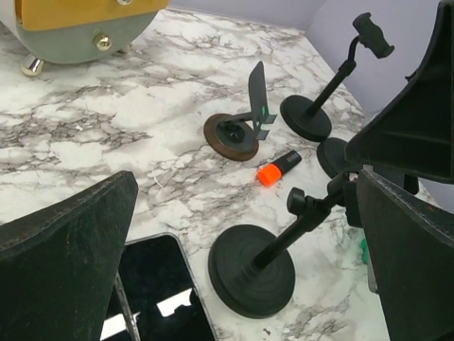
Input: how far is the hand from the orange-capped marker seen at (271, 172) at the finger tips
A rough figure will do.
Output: approx. 41 centimeters
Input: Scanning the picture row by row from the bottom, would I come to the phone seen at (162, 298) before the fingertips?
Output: yes
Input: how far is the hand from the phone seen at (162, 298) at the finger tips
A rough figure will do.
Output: approx. 28 centimeters
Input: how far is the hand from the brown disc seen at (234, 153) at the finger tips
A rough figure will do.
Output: approx. 41 centimeters
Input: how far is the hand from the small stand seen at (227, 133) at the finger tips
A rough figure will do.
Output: approx. 43 centimeters
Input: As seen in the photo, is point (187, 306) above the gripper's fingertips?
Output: no
